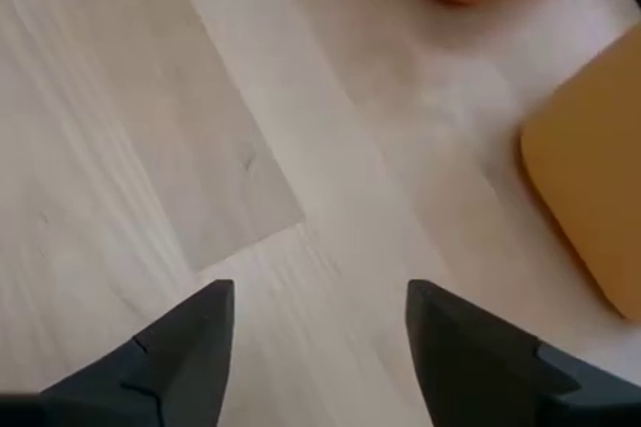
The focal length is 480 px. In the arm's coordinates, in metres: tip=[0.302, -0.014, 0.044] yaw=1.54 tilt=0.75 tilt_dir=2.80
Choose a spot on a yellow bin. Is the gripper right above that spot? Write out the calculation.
Yellow bin: pixel (638, 168)
Going straight down, the gripper lands at: (259, 325)
Offset right in the image ≈ 0.132 m
Offset up in the image ≈ 0.056 m
Image right, in the arm's axes = (cos(yaw), sin(yaw)) = (cos(1.54), sin(1.54)) = (0.031, 1.000)
Image up, in the arm's axes = (-sin(yaw), cos(yaw)) = (-1.000, 0.031)
Move = offset right × image right + offset up × image up = 0.132 × (0.031, 1.000) + 0.056 × (-1.000, 0.031) = (-0.052, 0.134) m
Goal = tip + move = (0.302, -0.014) + (-0.052, 0.134) = (0.250, 0.120) m
Distance to move = √((-0.052)² + 0.134²) = 0.144 m
Lined up (within 0.02 m)? 0.144 ≥ 0.02, so no
